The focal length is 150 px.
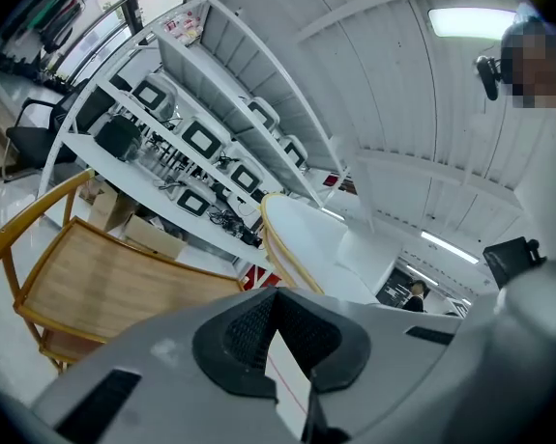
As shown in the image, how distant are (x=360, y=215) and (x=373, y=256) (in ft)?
4.60

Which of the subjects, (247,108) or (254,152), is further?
(254,152)

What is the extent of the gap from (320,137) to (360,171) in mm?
1852

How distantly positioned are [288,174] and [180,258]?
130.7cm

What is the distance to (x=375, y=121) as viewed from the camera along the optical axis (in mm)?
1570

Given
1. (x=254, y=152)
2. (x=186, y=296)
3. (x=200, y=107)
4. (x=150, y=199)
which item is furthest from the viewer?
(x=254, y=152)

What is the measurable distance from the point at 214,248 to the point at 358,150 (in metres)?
2.75

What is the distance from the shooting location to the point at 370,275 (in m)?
3.99

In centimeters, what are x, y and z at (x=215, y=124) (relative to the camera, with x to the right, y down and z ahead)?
(-41.1, -64.4, 80.5)

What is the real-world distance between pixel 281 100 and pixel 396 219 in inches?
150.92

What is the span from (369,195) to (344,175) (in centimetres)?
220.8

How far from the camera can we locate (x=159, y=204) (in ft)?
2.58

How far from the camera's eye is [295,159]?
48.46 inches

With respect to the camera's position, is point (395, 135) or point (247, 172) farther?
point (395, 135)

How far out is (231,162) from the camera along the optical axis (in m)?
1.05

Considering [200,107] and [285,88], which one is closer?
[285,88]

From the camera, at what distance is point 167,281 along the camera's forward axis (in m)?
0.36

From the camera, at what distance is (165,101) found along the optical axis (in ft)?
2.11

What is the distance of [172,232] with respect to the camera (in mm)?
1055

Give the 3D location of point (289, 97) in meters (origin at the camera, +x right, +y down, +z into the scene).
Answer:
(0.098, -1.003, 0.954)

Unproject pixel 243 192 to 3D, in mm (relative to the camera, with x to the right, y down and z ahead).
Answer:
(-240, -204, 983)

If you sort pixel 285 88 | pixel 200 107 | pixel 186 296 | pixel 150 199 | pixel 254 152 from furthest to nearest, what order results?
pixel 254 152, pixel 200 107, pixel 285 88, pixel 150 199, pixel 186 296

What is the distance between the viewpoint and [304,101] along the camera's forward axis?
91.8 cm
